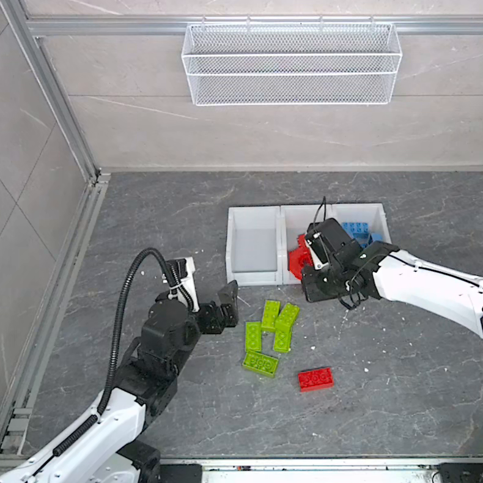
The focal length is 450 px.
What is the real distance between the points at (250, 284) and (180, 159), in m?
0.455
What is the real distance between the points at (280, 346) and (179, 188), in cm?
52.3
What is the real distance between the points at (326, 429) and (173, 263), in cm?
41.6
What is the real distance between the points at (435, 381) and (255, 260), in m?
0.457
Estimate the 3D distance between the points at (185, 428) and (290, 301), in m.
0.321
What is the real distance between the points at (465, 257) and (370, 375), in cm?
38.0
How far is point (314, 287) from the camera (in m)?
0.828
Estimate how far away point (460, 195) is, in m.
1.184
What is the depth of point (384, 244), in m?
0.691
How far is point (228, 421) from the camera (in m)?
0.822
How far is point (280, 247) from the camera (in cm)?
97.7
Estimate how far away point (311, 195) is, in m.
1.175
